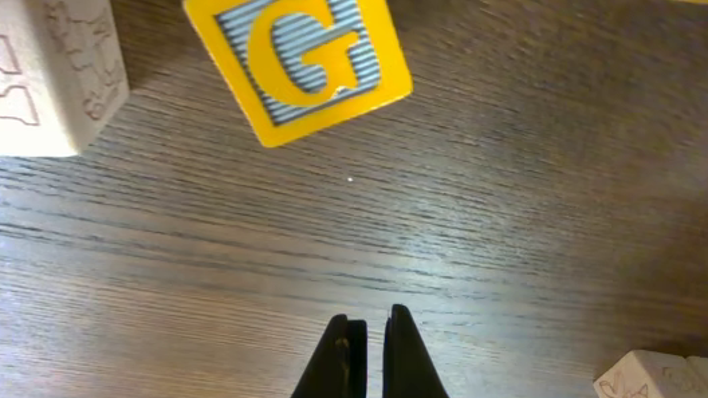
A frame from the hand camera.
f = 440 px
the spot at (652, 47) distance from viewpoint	109 millimetres.
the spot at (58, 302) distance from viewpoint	150 millimetres.
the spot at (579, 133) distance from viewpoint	124 millimetres.
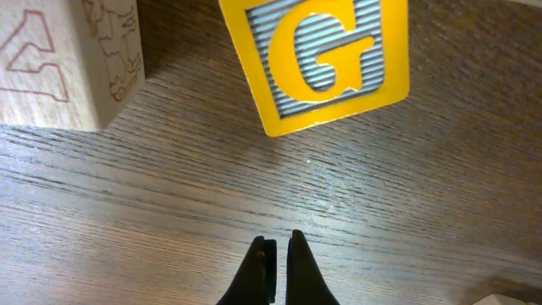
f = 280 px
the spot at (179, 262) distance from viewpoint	138 millimetres.
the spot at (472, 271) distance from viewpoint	155 millimetres.
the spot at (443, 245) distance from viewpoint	139 millimetres.
